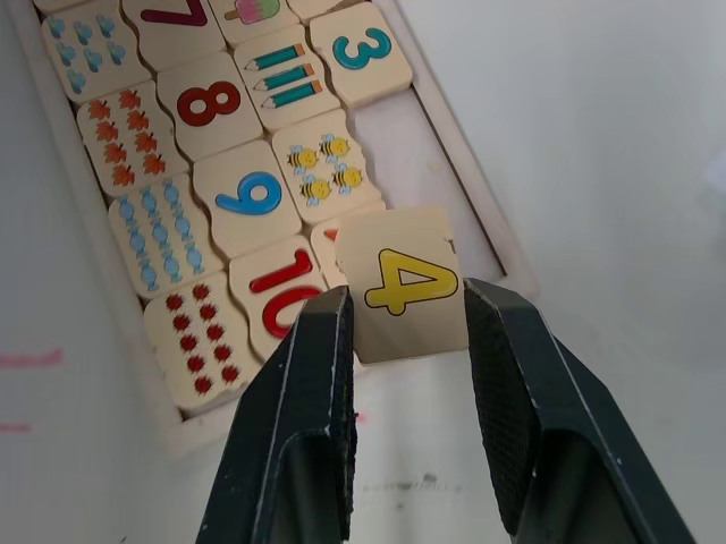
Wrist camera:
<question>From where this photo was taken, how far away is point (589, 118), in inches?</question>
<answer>Estimated at 6.4 inches.</answer>
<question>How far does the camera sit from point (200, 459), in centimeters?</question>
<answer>Around 13.6 centimeters.</answer>
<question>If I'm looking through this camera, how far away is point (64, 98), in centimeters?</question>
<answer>It's roughly 15.0 centimeters from the lens.</answer>
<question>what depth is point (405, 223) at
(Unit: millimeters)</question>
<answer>Around 102 millimeters.</answer>
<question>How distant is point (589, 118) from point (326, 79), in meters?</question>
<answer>roughly 0.098 meters</answer>
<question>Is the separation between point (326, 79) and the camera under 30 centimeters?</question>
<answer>Yep.</answer>
